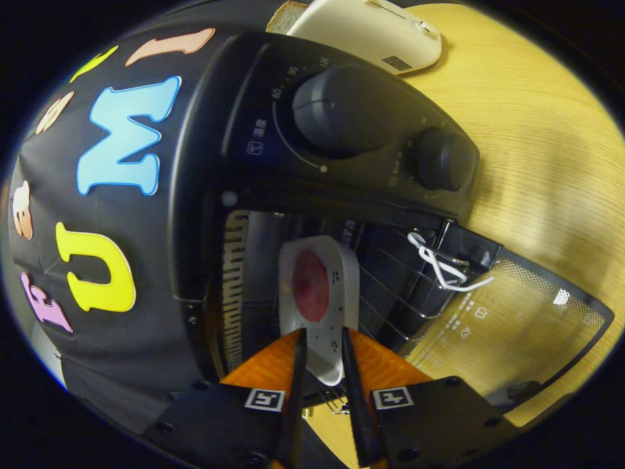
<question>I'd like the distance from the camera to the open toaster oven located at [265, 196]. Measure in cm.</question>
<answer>7.3</answer>
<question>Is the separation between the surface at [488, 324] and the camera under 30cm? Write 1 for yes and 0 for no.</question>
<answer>1</answer>
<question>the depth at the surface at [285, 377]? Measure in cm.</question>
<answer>7.9</answer>
